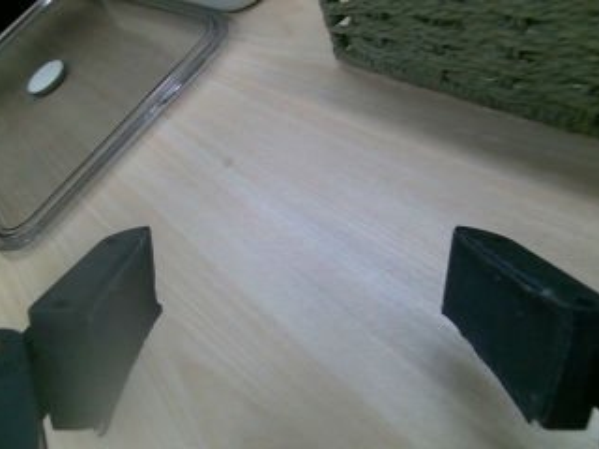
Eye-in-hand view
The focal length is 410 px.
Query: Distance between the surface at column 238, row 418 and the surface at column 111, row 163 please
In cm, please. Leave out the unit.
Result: 16.8
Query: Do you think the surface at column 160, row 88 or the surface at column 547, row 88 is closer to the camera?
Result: surface at column 547, row 88
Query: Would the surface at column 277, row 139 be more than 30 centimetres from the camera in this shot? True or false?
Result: False.
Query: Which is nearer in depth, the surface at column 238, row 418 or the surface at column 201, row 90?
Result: surface at column 238, row 418
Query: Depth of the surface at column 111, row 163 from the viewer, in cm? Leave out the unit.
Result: 23.5
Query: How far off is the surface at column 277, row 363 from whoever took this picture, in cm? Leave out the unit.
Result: 14.6
